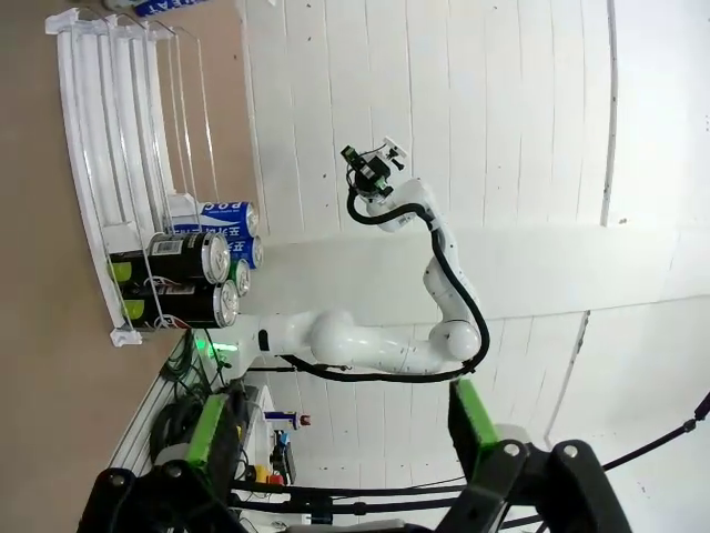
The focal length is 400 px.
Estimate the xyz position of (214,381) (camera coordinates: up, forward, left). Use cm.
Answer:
(-29.6, 100.6, 37.0)

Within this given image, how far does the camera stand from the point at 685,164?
188.3cm

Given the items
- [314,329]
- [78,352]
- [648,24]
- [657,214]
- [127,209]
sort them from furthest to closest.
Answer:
1. [657,214]
2. [648,24]
3. [314,329]
4. [127,209]
5. [78,352]

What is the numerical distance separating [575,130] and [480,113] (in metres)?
0.565

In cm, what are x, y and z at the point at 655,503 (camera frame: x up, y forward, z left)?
(-173.3, 198.9, -225.4)

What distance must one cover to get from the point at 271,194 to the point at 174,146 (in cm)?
144.2

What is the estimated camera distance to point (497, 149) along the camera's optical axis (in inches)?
74.64

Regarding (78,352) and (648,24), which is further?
(648,24)

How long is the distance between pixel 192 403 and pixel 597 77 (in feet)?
7.721

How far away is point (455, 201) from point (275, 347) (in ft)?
4.439

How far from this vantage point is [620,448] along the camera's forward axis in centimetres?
265.2

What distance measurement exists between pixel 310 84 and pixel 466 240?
44.32 inches

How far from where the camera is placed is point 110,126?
0.394 meters

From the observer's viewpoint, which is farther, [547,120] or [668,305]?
[668,305]

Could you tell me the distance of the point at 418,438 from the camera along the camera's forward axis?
8.997 ft

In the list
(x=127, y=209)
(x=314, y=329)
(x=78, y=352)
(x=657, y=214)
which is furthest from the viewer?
(x=657, y=214)

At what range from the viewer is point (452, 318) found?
1015 millimetres

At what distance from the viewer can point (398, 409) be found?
8.599 feet

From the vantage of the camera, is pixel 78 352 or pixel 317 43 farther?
pixel 317 43

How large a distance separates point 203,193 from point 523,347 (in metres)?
2.279

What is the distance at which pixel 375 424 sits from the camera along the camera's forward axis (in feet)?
8.796

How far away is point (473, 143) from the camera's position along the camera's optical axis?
1887 mm

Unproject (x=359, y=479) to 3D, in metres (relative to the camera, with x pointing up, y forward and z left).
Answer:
(-1.573, 2.763, -0.055)
